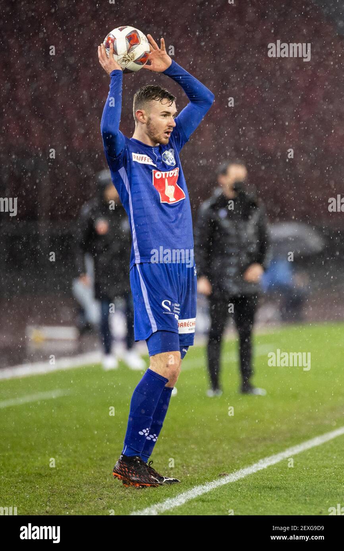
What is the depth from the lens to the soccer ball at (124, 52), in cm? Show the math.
Edge pixels: (103, 44), (149, 44)
Actual size across the view: about 23.4 cm
Size in the image = 149 - 103 = 46 px
Focal length: about 1410 px
Distance from the camera = focal length * actual size / size in the image = 1410 * 23.4 / 46 = 717.3 cm
